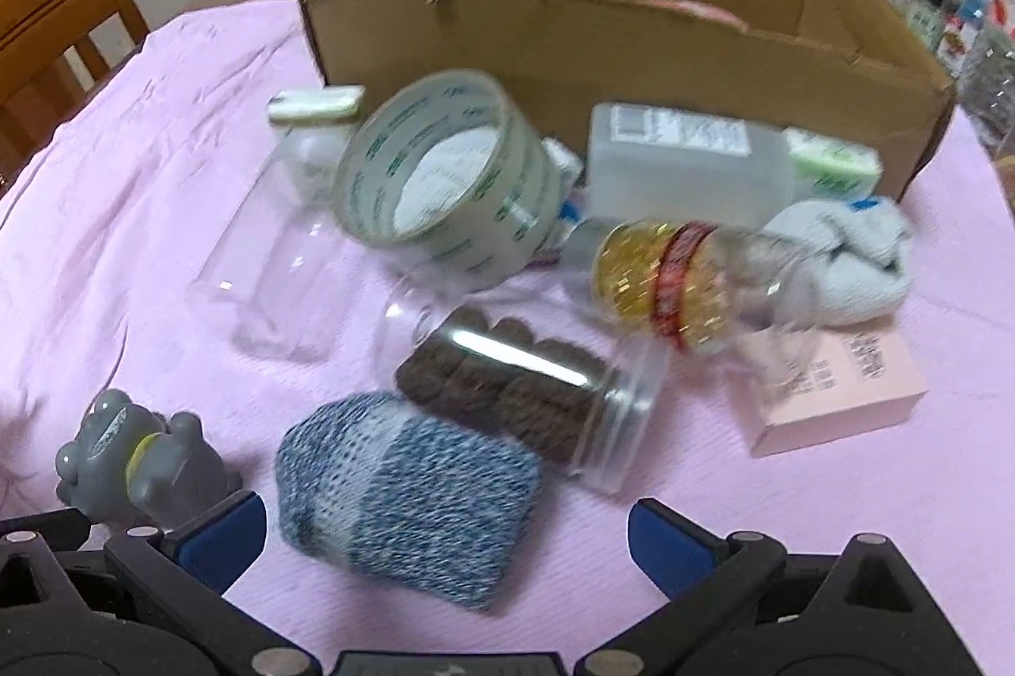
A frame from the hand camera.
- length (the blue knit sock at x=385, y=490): 3.0 inches
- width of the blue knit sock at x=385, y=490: 2.1 inches
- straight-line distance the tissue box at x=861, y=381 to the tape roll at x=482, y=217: 6.0 inches
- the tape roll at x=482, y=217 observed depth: 7.4 inches
